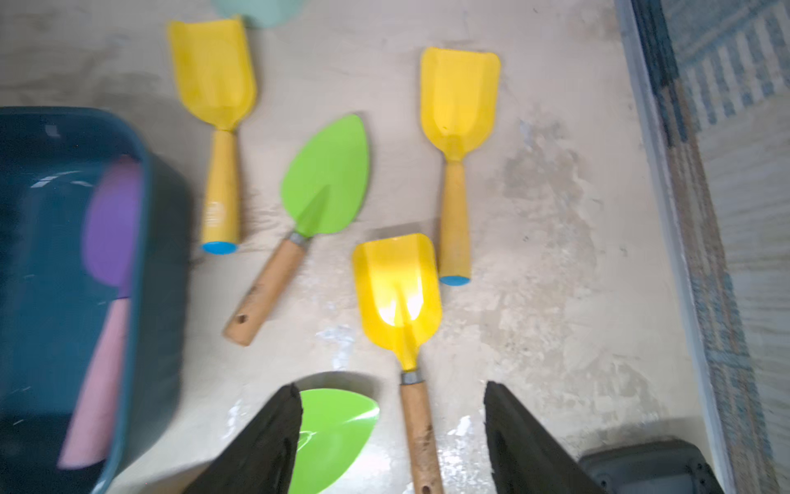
The arm's lateral step to align the jaws with the yellow shovel near (398, 296) is 0.5 centimeters right.
The yellow shovel near (398, 296) lies at roughly 23.6 centimeters from the camera.
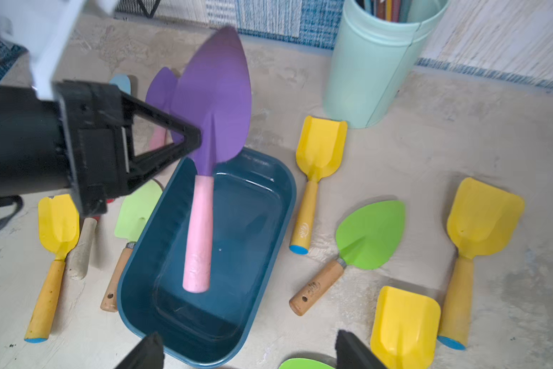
The arm's lateral step to align the jaws with the shovel near (215, 103) is 3.1 centimeters left.
The shovel near (215, 103) lies at roughly 21.9 centimeters from the camera.
